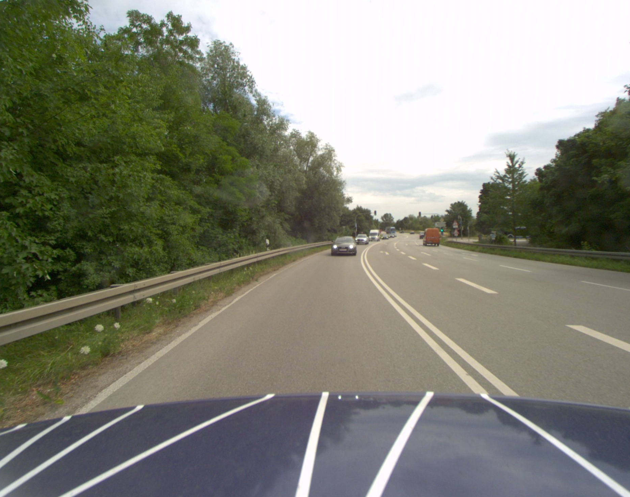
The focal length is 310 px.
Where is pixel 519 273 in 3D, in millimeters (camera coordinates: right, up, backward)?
(8815, -1089, -12981)

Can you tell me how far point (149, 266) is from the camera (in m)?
8.54

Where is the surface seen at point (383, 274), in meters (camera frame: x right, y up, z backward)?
(2.93, -1.08, -12.93)

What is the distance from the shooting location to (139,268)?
8643 millimetres

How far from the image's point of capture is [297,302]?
7856 mm

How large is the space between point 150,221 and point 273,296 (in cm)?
360

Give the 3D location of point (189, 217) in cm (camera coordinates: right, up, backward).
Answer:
(-469, 119, -1181)

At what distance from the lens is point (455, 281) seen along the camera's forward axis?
1098 centimetres

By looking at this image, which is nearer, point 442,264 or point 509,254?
point 442,264

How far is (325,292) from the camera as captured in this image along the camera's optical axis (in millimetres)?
9028

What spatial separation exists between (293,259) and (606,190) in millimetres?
21922

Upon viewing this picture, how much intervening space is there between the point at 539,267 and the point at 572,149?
47.7 feet

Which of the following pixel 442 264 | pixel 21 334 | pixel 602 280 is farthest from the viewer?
pixel 442 264

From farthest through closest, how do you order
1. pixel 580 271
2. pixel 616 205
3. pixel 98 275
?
pixel 616 205 → pixel 580 271 → pixel 98 275

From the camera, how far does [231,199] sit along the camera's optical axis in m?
13.1

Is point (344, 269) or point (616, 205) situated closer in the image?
point (344, 269)

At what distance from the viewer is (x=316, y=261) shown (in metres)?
19.2

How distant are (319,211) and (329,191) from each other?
296 centimetres

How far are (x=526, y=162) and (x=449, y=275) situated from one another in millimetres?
23186

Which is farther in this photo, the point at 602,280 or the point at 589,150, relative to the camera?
the point at 589,150

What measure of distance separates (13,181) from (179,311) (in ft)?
10.6

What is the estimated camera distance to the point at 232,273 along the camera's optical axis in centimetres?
1106

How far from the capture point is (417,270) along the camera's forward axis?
14.1 metres
